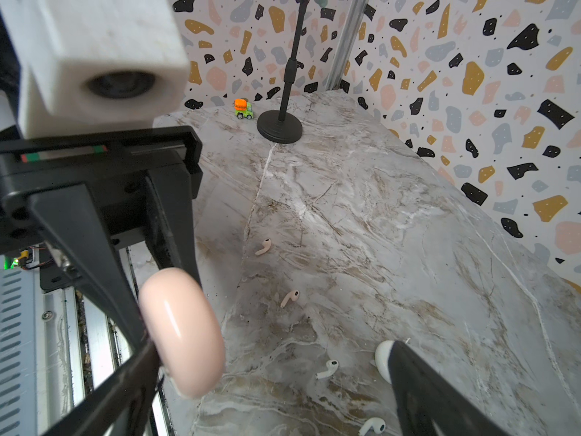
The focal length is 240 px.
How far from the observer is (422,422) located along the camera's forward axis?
82 millimetres

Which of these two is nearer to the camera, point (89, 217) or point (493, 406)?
point (89, 217)

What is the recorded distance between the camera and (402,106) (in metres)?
0.707

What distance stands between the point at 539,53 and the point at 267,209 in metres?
0.566

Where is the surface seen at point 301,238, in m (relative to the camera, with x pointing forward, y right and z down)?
(0.430, 0.018, 0.034)

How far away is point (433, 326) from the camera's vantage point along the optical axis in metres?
0.391

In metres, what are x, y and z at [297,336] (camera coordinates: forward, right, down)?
(0.334, 0.008, 0.151)

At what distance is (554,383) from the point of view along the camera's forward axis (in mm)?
385

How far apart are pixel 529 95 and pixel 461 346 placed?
469 millimetres

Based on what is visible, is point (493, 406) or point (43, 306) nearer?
point (43, 306)

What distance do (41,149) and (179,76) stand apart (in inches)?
3.07

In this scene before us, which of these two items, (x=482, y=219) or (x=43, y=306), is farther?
(x=482, y=219)

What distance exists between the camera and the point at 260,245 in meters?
0.404

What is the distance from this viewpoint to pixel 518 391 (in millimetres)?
364

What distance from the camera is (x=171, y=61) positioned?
5.9 cm

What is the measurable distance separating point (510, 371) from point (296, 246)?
0.353 meters

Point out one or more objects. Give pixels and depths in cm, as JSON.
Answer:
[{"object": "white case", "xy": [381, 354], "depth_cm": 33.1}]

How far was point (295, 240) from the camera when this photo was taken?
42.6 centimetres
